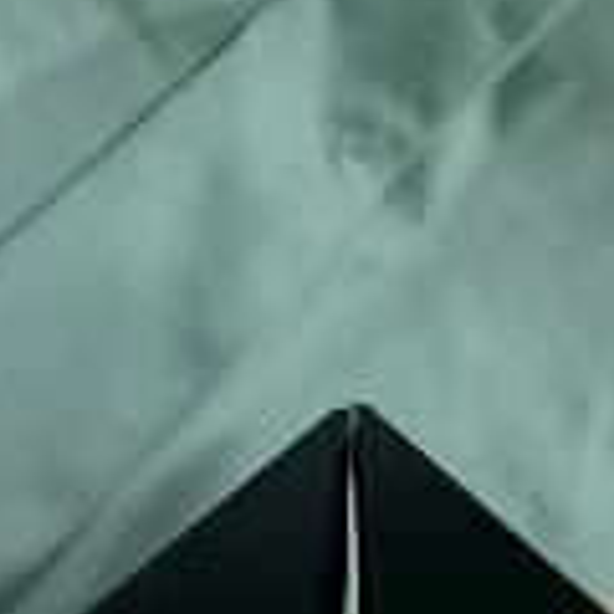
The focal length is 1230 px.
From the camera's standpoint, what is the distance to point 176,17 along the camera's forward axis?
0.20 m

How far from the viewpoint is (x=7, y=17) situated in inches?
7.16

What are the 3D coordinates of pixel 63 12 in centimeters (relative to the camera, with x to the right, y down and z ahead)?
(-3.7, -4.5, 18.6)

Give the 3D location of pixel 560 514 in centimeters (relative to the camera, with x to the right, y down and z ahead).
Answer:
(5.0, 4.1, 24.1)

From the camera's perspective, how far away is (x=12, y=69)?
0.18 meters

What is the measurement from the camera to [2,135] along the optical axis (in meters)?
0.18

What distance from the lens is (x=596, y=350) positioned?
0.797ft

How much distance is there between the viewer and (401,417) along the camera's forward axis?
221 mm

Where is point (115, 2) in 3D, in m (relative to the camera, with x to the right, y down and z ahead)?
(-0.030, -0.047, 0.190)

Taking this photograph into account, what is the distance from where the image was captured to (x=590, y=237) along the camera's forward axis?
240 millimetres

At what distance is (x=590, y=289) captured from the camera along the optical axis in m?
0.24

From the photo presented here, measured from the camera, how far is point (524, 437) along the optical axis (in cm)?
23.6
